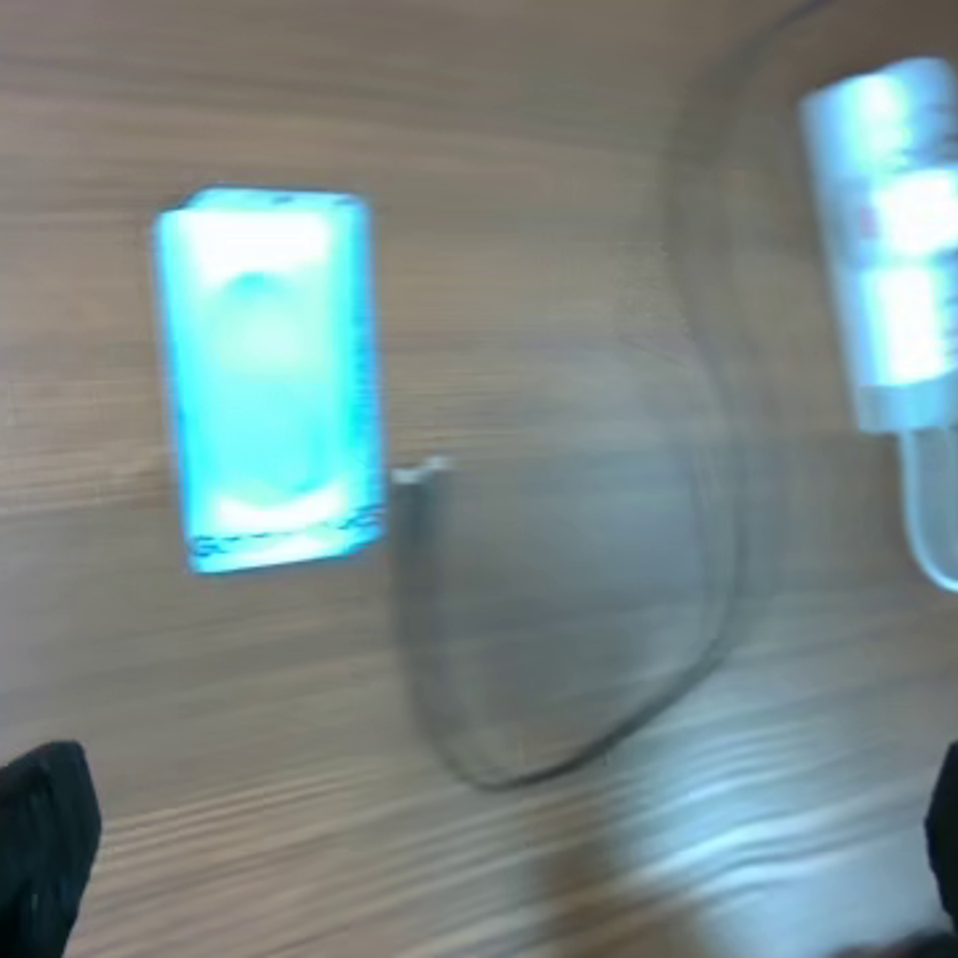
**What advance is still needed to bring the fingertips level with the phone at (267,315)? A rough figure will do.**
27 cm.

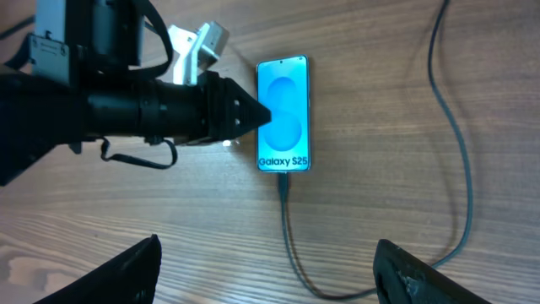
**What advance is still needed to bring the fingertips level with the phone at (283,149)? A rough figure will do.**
24 cm.

